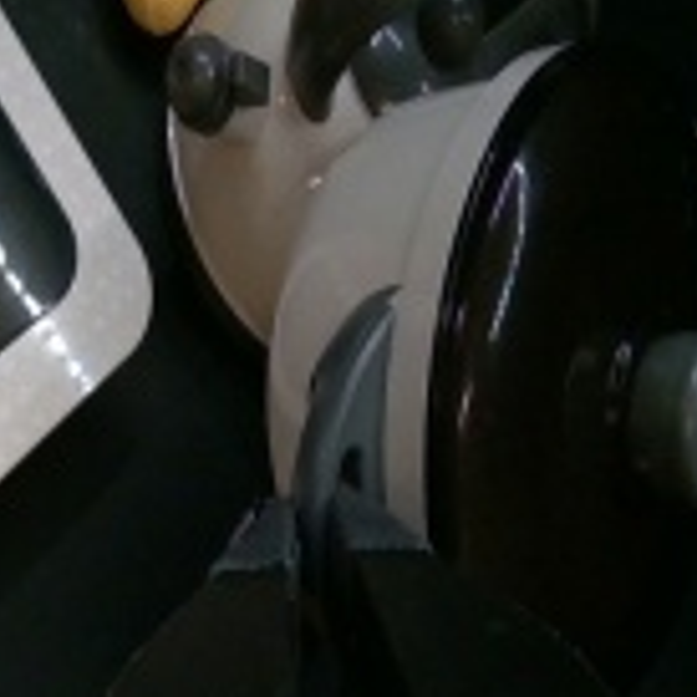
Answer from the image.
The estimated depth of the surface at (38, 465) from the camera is 230 mm.
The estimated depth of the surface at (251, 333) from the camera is 268 mm.
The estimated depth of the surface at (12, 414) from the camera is 198 mm.
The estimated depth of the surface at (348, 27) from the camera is 211 mm.
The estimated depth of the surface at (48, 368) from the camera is 205 mm.
